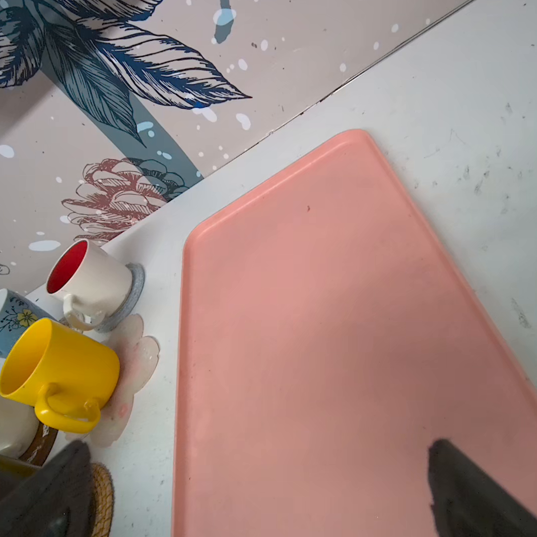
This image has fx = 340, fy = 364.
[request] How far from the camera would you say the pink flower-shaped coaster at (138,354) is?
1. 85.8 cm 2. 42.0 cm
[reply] 2.
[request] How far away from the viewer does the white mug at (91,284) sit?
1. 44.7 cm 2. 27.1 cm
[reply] 1.
